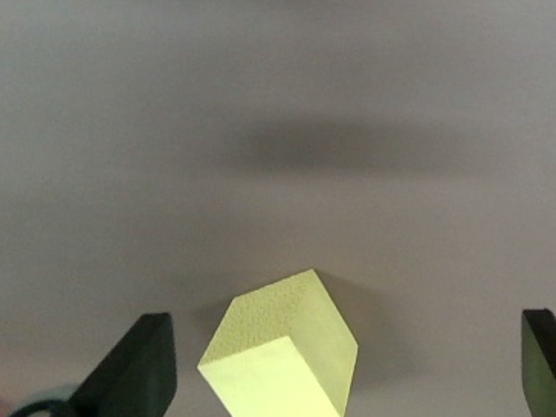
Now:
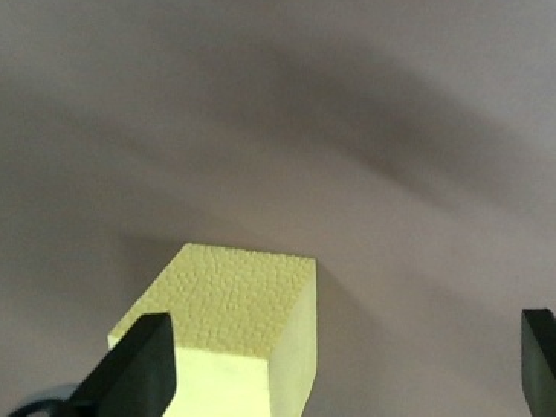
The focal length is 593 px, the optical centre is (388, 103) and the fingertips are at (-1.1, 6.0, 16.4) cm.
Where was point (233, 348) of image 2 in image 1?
[268, 339]
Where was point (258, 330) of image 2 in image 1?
[281, 323]
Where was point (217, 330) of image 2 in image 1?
[258, 334]
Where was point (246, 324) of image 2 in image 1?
[274, 323]
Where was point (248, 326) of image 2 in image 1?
[275, 323]
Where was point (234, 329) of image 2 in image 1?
[267, 329]
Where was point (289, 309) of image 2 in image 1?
[299, 303]
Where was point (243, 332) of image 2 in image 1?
[273, 328]
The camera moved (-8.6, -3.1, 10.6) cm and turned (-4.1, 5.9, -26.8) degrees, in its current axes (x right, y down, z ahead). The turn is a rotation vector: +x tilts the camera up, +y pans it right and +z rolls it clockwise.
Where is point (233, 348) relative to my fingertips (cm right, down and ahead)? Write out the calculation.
Match in image 1: (268, 339)
Lens distortion: small
Without the rotation = (268, 339) rotated by (4.1, -5.9, 26.8) degrees = (122, 206)
Shift in y = 206 - 348 = -142 px
Pixels from centre = 206 - 103 = 103 px
Depth = (focal length · move down - pixels from centre · move ahead) / shift = (593 · (-3.1) - 103 · 10.6) / (-142) = (-1838.3 - 1091.8) / (-142) = -2930.1 / (-142) = 20.6 cm
Right of the camera = (x - centre x) · depth / focal length = (233 - 388) · 20.6 / 593 = -5.4 cm
Down from the camera = (y - centre y) · depth / focal length = (348 - 103) · 20.6 / 593 = 8.5 cm
From the fingertips = (right, down, depth) - fingertips = (-5.4, 8.5, 20.6) - (-1.1, 6.0, 16.4) = (-4.3, 2.5, 4.2) cm
Between the fingers? no
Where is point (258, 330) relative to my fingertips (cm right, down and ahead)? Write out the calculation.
Match in image 1: (281, 323)
Lens distortion: small
Without the rotation = (281, 323) rotated by (4.1, -5.9, 26.8) degrees = (141, 197)
Shift in y = 197 - 330 = -133 px
Pixels from centre = 197 - 103 = 94 px
Depth = (focal length · move down - pixels from centre · move ahead) / shift = (593 · (-3.1) - 94 · 10.6) / (-133) = (-1838.3 - 996.4) / (-133) = -2834.7 / (-133) = 21.3 cm
Right of the camera = (x - centre x) · depth / focal length = (258 - 388) · 21.3 / 593 = -4.7 cm
Down from the camera = (y - centre y) · depth / focal length = (330 - 103) · 21.3 / 593 = 8.2 cm
From the fingertips = (right, down, depth) - fingertips = (-4.7, 8.2, 21.3) - (-1.1, 6.0, 16.4) = (-3.6, 2.2, 4.9) cm
Between the fingers? no
